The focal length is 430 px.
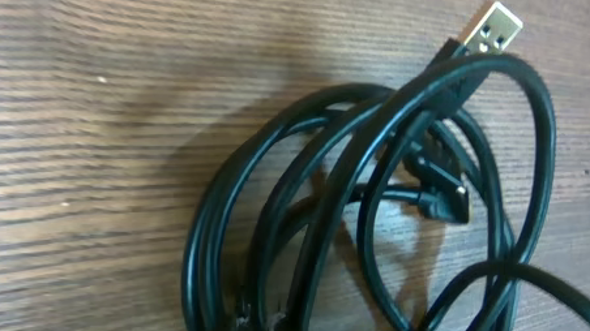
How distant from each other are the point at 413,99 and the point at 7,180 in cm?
10.0

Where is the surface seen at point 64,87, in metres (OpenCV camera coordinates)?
(-0.057, -0.019, 0.100)

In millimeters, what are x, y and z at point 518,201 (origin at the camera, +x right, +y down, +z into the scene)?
(103, 17, 203)

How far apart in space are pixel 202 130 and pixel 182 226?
0.028 meters

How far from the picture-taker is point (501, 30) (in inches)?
5.23

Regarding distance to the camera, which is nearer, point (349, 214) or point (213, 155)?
point (213, 155)

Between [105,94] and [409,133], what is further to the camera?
[409,133]

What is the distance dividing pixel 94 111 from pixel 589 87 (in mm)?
238

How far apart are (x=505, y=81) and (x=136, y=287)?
0.172 m

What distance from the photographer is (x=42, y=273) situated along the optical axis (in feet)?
0.324

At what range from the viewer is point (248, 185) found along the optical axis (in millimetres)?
128

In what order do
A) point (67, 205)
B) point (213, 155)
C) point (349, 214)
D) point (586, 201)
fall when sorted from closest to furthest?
point (67, 205), point (213, 155), point (349, 214), point (586, 201)

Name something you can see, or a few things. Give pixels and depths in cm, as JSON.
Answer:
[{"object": "silver USB plug", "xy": [492, 30], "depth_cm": 13.3}, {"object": "coil", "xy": [388, 239], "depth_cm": 16.1}]

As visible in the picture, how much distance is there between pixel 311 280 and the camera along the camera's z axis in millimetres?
110

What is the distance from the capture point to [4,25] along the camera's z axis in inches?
3.66

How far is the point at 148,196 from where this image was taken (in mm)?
112

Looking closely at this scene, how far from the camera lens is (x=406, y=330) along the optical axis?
0.534 ft

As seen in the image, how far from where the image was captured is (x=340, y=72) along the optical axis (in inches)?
5.70
